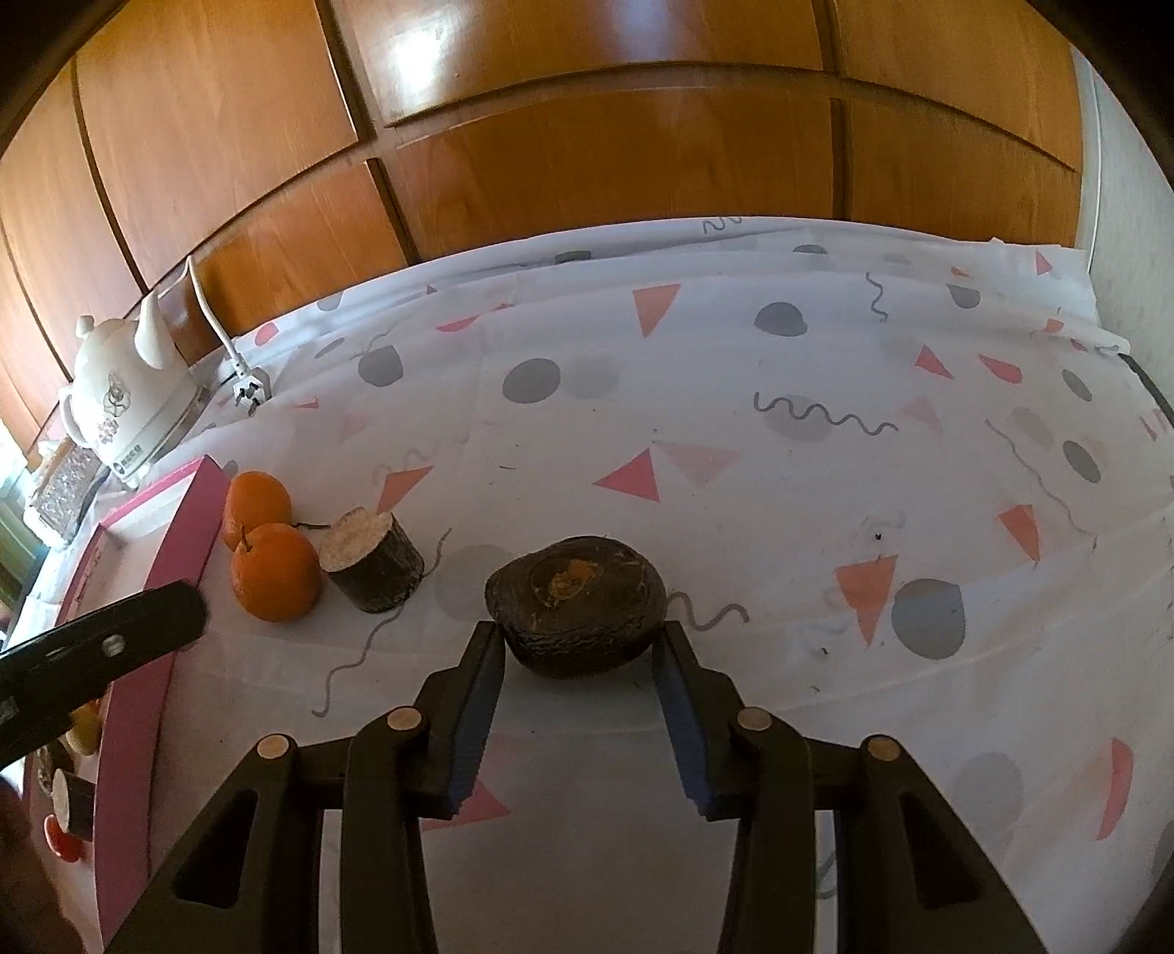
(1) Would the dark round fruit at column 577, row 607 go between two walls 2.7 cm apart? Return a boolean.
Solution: false
